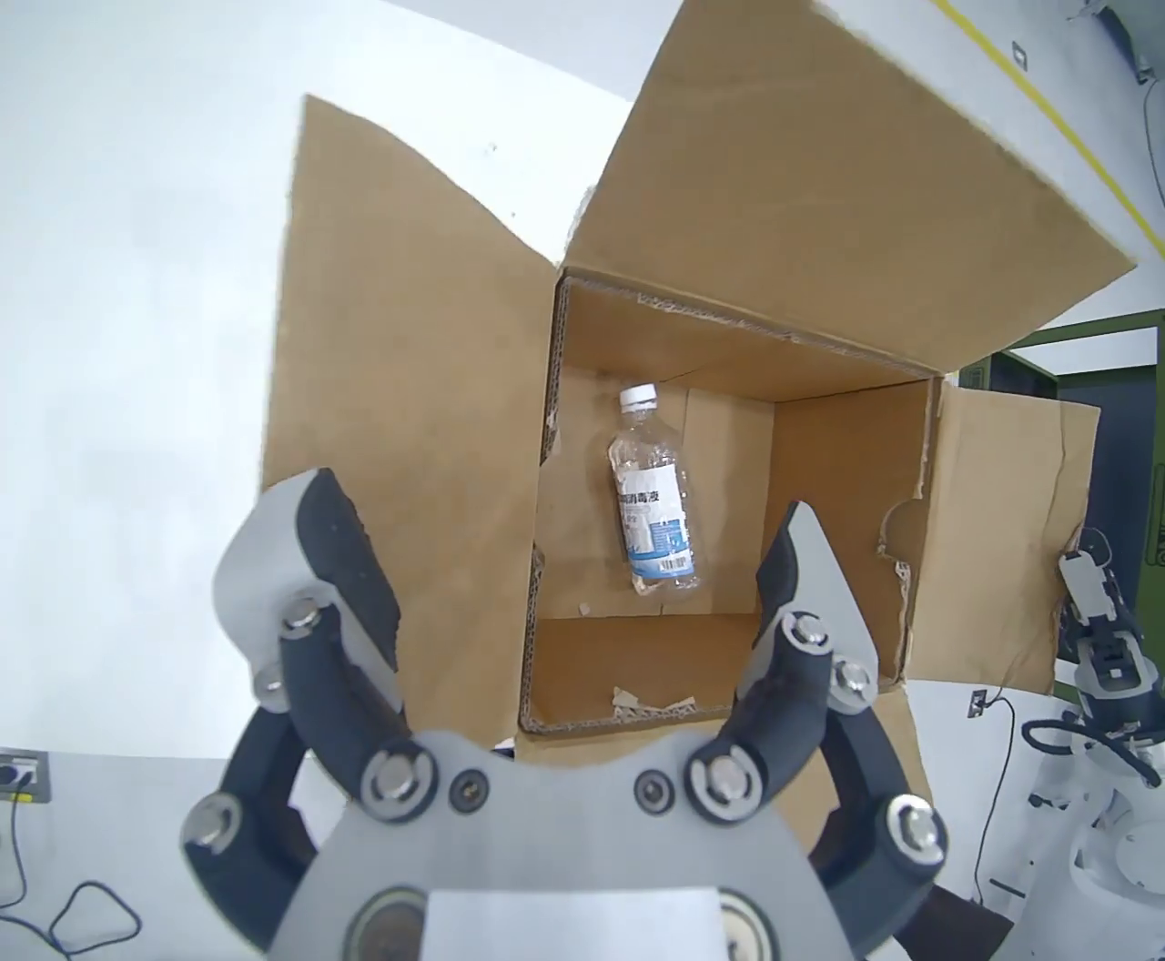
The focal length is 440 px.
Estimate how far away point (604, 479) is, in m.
0.39
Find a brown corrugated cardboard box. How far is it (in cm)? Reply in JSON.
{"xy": [798, 238], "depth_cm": 19.2}
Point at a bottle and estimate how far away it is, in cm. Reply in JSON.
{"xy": [644, 459], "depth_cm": 36.7}
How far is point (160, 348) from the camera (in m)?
0.28
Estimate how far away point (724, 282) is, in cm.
22.1
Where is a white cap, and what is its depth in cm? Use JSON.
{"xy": [637, 399], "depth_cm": 36.7}
